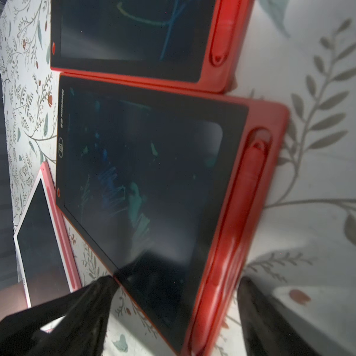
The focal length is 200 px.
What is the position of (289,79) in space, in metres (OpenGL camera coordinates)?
(0.042, 0.034, -0.075)

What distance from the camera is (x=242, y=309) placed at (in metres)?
0.09

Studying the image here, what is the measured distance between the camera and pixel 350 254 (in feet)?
0.22

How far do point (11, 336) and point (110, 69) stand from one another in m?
0.18

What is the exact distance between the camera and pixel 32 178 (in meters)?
0.31

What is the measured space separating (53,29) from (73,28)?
0.171 feet

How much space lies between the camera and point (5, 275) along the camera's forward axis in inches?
18.89

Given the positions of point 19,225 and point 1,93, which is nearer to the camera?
point 19,225

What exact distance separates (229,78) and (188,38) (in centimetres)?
2.7

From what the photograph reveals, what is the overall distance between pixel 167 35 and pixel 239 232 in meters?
0.09

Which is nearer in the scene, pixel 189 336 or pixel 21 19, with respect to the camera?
pixel 189 336

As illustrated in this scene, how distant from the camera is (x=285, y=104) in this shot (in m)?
0.08

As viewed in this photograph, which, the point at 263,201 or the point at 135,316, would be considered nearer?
the point at 263,201

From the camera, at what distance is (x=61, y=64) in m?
0.18

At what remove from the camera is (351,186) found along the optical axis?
0.218ft

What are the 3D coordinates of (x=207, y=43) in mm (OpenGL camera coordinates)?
(13, 54, -86)

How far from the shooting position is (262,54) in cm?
8.0
